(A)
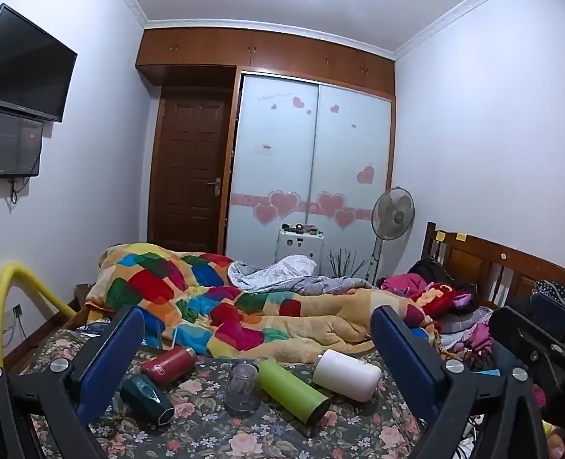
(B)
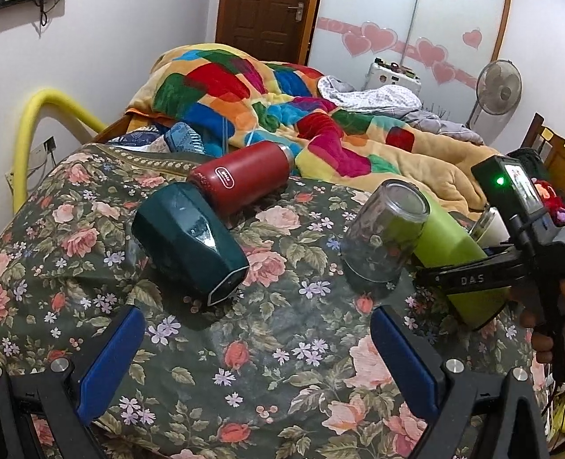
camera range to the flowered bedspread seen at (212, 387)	0.17 metres
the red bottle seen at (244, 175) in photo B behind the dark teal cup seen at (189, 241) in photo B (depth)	0.08 metres
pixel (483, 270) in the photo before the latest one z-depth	1.20 metres
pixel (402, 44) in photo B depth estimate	1.55 metres
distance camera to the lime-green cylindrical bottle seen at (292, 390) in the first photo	0.44 metres
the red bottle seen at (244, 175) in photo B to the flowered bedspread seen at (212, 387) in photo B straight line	0.20 metres
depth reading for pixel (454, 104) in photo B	1.73 metres
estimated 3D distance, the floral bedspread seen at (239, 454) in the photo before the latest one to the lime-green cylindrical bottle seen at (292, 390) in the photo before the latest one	0.16 metres
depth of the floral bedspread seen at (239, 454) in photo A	0.33 metres
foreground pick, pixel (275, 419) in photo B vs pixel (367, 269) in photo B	Pixel (275, 419) in photo B
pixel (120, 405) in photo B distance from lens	0.14 metres
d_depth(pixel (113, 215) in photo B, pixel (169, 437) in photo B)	0.18 metres
